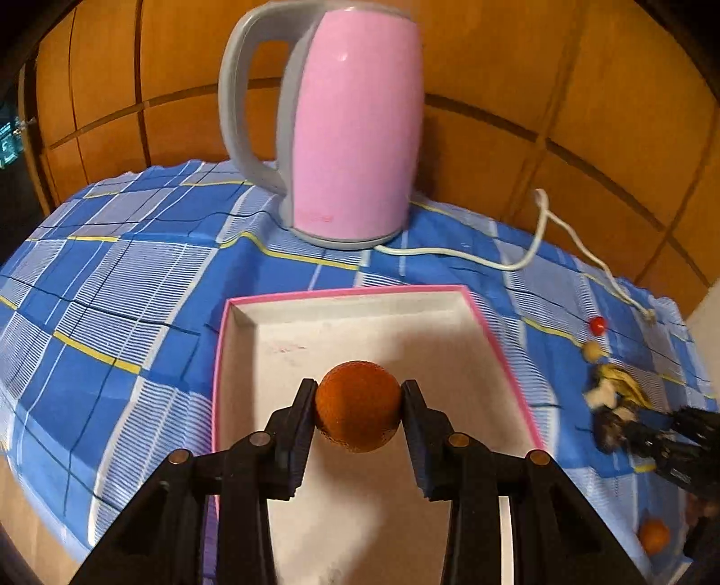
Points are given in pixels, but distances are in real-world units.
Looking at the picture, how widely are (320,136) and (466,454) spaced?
0.750 ft

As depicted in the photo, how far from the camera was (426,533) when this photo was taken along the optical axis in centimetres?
12.1

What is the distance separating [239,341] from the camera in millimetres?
182

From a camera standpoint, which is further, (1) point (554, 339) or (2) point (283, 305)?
(1) point (554, 339)

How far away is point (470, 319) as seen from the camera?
8.15 inches

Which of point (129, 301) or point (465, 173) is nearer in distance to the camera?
point (129, 301)

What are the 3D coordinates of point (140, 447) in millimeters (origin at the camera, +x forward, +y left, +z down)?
(125, 145, 90)

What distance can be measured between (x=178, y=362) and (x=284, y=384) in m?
0.088

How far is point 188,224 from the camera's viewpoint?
0.917 ft

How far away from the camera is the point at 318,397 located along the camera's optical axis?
110 mm

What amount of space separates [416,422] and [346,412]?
28 millimetres

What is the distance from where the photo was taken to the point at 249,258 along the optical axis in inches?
9.50

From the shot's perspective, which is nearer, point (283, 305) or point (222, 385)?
point (222, 385)

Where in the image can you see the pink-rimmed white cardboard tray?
(495,338)

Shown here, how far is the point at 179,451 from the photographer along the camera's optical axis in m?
0.066

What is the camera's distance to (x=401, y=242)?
0.293m

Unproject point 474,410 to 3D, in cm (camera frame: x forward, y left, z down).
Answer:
(17.7, -8.4, 7.0)

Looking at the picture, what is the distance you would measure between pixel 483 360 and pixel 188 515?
7.91 inches
